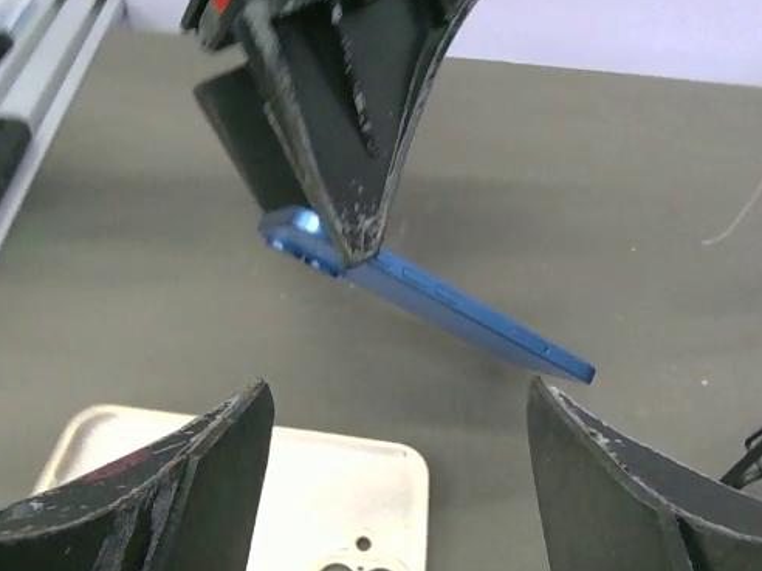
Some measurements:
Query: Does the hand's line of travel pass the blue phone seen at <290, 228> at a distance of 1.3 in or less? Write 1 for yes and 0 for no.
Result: 0
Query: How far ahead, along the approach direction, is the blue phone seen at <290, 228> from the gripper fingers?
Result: 8.4 cm
